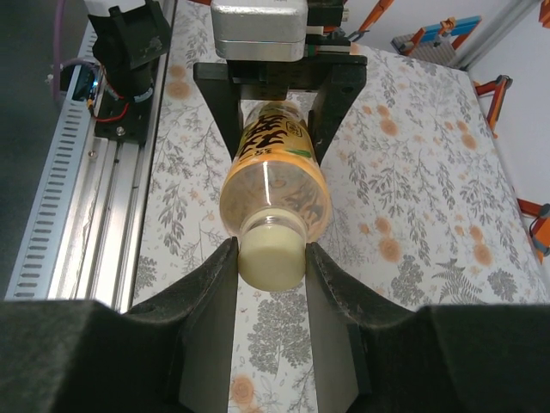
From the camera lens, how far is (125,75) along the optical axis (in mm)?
458

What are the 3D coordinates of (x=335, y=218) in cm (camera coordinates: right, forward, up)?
(9.5, 54.5, -2.2)

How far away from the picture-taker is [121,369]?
0.043 m

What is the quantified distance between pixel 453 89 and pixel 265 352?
0.733 meters

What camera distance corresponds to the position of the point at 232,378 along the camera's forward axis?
0.405 metres

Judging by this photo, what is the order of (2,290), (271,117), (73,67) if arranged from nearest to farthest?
(271,117) → (2,290) → (73,67)

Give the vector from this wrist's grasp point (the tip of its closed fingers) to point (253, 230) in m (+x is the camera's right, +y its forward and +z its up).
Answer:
(-0.008, -0.006, 0.009)

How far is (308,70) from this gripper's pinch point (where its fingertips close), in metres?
0.124

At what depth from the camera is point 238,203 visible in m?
0.175

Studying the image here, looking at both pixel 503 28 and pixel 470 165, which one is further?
pixel 503 28

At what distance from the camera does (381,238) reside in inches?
21.86

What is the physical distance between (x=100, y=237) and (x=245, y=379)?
25.4 cm

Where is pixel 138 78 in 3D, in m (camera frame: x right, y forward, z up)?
(-0.195, 0.475, 0.179)

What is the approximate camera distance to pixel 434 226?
600 millimetres

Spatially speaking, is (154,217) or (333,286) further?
(154,217)

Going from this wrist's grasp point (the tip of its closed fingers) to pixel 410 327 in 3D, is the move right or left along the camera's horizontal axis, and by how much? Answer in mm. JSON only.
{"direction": "right", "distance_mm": 18}

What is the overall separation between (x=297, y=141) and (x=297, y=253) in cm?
8.1

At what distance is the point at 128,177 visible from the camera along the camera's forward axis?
0.474 metres

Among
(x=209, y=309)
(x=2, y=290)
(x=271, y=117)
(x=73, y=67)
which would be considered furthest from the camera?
(x=73, y=67)

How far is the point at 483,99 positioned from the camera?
838 mm

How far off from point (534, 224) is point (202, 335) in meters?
0.827

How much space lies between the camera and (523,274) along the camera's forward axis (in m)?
0.615

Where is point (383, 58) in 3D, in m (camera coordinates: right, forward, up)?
(0.245, 0.769, 0.336)

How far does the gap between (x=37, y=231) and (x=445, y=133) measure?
74.7 cm

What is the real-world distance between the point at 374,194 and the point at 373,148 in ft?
0.333

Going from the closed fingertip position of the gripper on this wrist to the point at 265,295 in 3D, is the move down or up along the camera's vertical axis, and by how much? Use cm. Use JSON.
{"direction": "down", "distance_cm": 10.4}

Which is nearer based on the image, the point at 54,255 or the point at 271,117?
the point at 271,117
